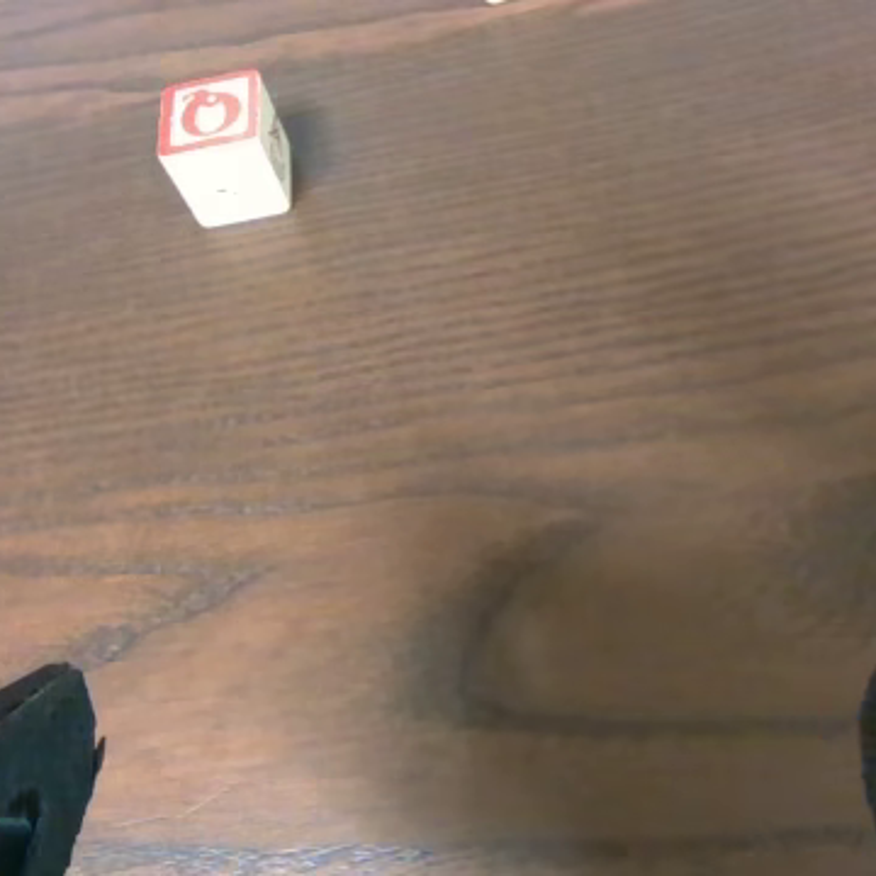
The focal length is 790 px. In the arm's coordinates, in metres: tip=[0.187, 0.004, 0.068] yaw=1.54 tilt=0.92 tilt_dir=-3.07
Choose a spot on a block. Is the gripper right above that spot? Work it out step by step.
Block: at (225, 161)
Where the gripper would land: (518, 778)
Offset right in the image ~ -0.079 m
Offset up in the image ~ 0.161 m
Image right, in the arm's axes = (cos(yaw), sin(yaw)) = (cos(1.54), sin(1.54)) = (0.031, 1.000)
Image up, in the arm's axes = (-sin(yaw), cos(yaw)) = (-1.000, 0.031)
Move = offset right * image right + offset up * image up = -0.079 * (0.031, 1.000) + 0.161 * (-1.000, 0.031) = (-0.163, -0.074) m
Goal = tip + move = (0.187, 0.004) + (-0.163, -0.074) = (0.024, -0.070) m
Length of the move = sqrt((-0.163)**2 + (-0.074)**2) = 0.179 m
Lined up (within 0.02 m)? 0.179 >= 0.02, so no
